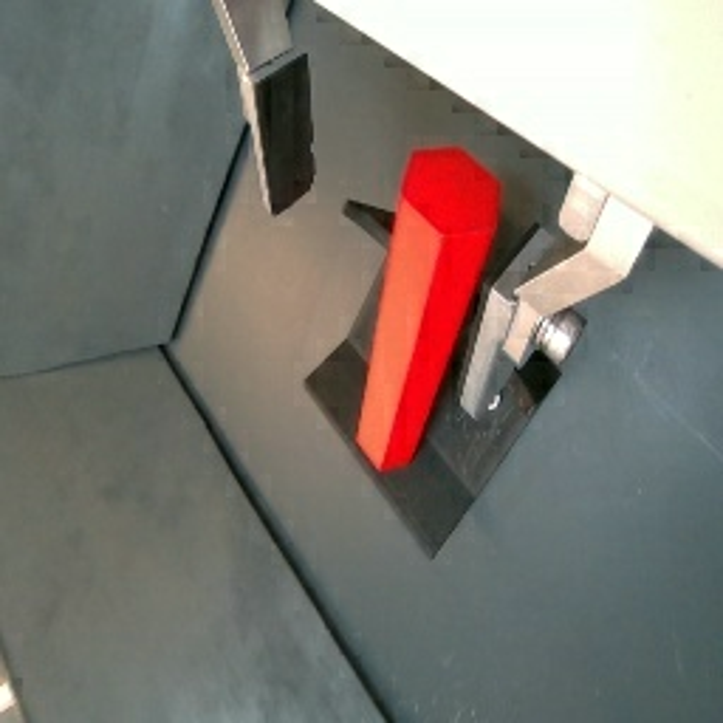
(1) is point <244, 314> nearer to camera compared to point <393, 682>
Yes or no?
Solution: No
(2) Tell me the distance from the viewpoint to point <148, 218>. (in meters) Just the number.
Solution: 0.375
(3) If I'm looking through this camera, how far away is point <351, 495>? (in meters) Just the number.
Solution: 0.334
